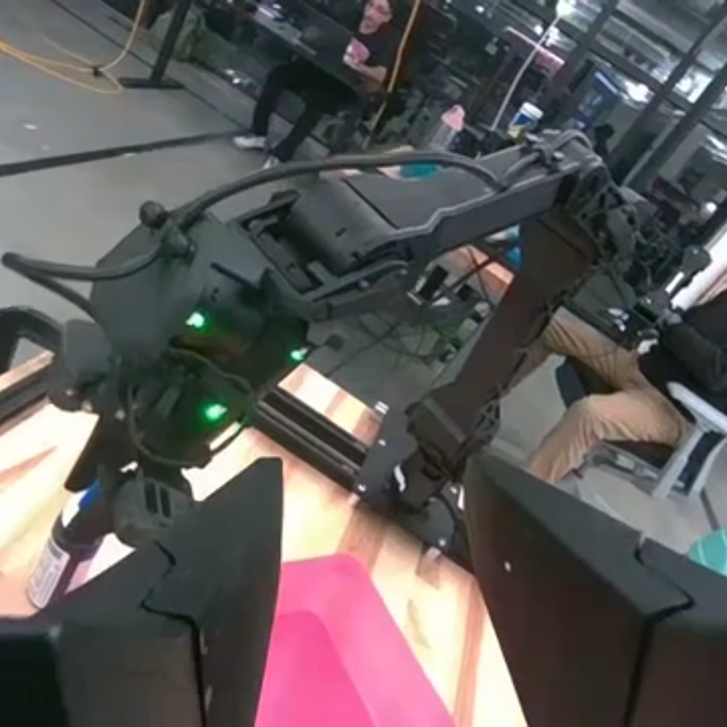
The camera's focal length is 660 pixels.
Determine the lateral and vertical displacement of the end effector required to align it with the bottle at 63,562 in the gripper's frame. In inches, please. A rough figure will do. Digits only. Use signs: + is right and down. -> (-7, 9)
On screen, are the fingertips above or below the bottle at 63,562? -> above
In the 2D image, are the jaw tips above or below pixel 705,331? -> below
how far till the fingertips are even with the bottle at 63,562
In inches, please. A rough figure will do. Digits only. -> 11
